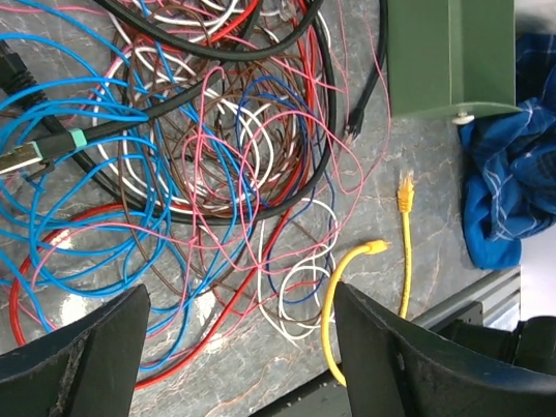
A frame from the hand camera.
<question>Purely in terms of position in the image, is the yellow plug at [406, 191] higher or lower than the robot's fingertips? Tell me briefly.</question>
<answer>The yellow plug at [406, 191] is higher in the image.</answer>
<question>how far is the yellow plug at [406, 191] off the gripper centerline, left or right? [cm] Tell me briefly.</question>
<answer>Taken left-right from the claw, the yellow plug at [406, 191] is located 16.9cm right.</answer>
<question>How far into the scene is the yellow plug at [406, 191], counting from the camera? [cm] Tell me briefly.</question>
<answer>The estimated depth of the yellow plug at [406, 191] from the camera is 41.7cm.</answer>
